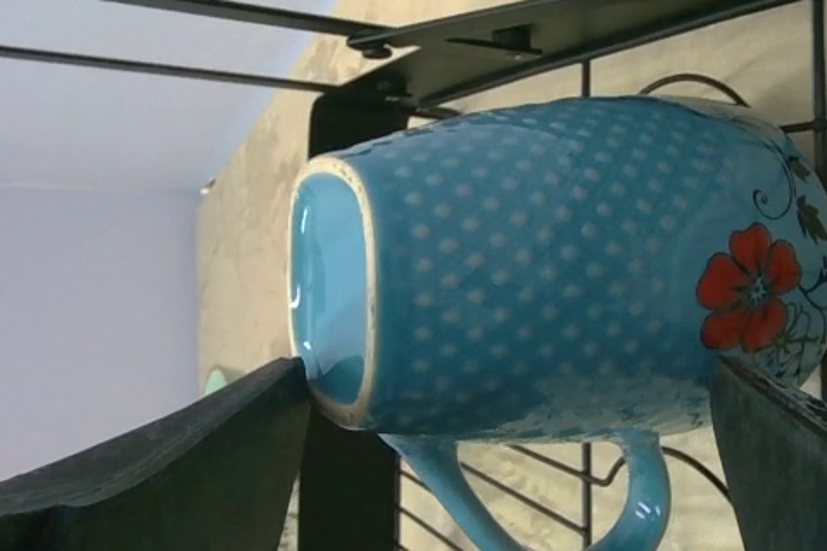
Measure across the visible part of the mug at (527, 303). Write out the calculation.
Real size ≈ 9.0 cm
Opposite edges: (399, 452), (702, 102)
Size in pixels = √((702 − 399)² + (452 − 102)²) = 463 px
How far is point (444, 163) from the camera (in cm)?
12.8
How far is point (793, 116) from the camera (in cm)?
18.4
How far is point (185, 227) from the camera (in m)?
0.963
